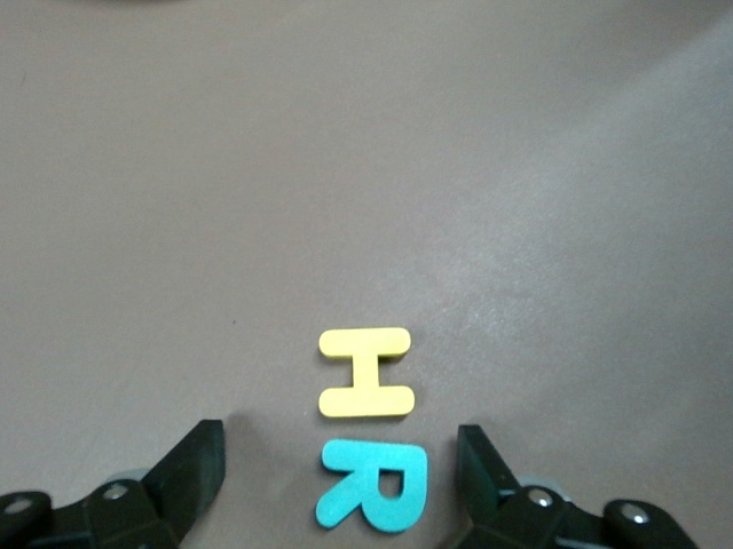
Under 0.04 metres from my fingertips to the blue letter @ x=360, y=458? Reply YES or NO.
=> YES
